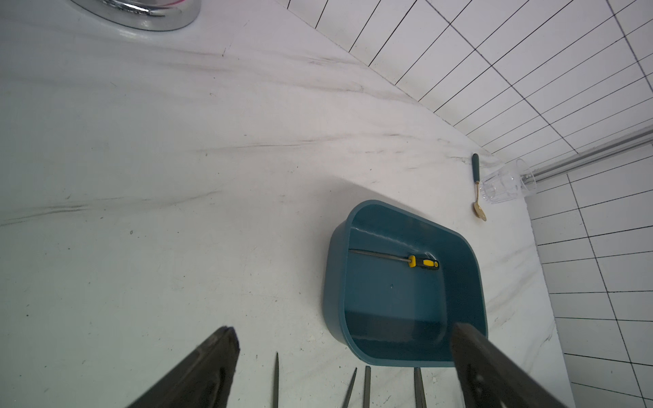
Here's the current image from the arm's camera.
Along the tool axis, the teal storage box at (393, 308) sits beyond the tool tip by 16.6cm.
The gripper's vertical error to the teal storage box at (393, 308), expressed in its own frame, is 18.2cm down.
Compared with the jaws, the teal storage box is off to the right.
